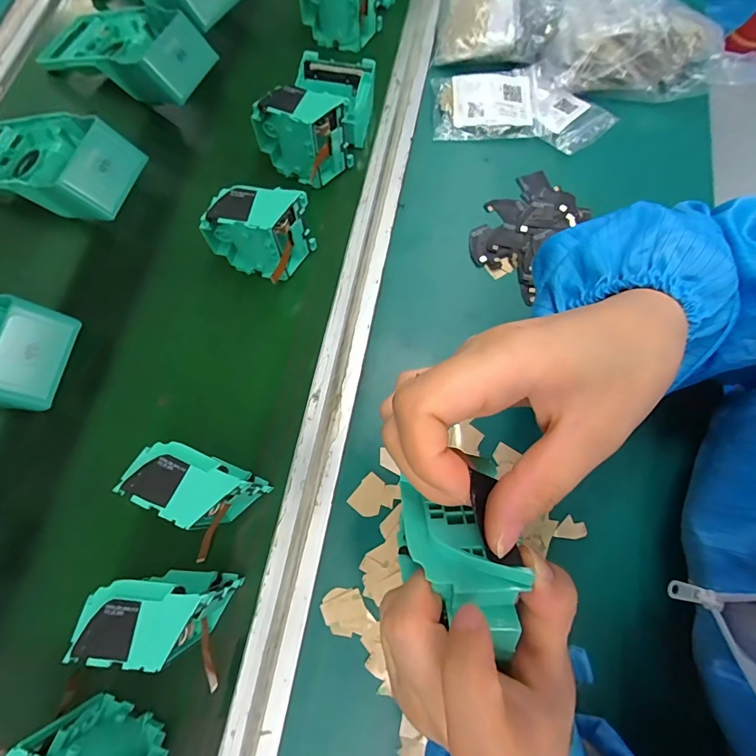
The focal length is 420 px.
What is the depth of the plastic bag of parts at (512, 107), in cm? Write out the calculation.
Opposite edges: (433, 98), (616, 118)
True span ≈ 18.9 cm
Span in pixels = √((616 - 433)² + (118 - 98)²) = 184 px
Distance from the camera = focal length · true span / span in pixels = 420 · 18.9 / 184 = 43.1 cm
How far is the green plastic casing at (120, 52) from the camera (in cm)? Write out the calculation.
Opposite edges: (69, 25), (208, 73)
True span ≈ 15.3 cm
Span in pixels = √((208 - 69)² + (73 - 25)²) = 147 px
Distance from the camera = focal length · true span / span in pixels = 420 · 15.3 / 147 = 43.7 cm
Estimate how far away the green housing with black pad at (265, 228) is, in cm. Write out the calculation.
Opposite edges: (203, 238), (315, 239)
True span ≈ 9.4 cm
Span in pixels = √((315 - 203)² + (239 - 238)²) = 112 px
Distance from the camera = focal length · true span / span in pixels = 420 · 9.4 / 112 = 35.2 cm
